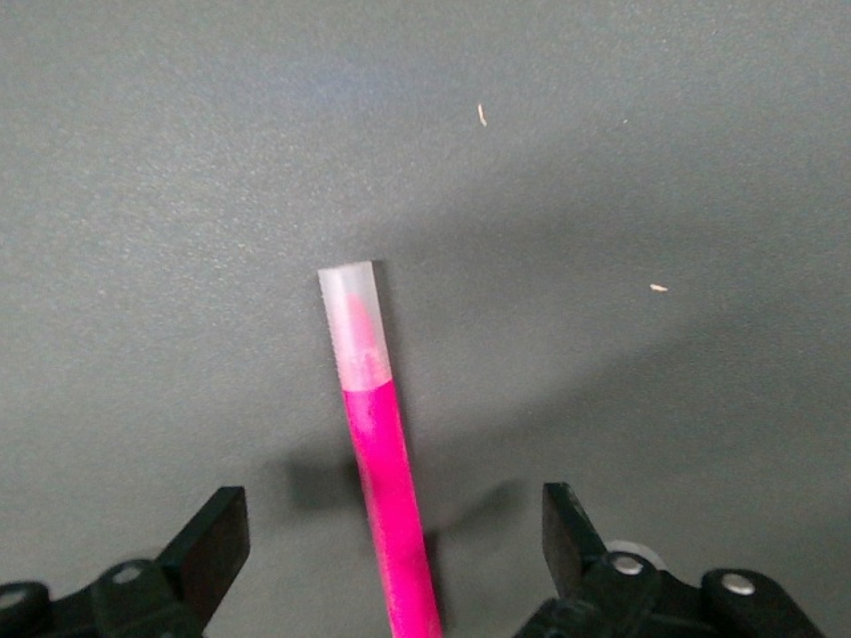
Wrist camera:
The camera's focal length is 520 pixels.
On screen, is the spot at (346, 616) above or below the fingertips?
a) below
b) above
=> a
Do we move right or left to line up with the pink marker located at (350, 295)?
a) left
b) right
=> a
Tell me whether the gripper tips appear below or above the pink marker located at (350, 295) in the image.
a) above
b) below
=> b
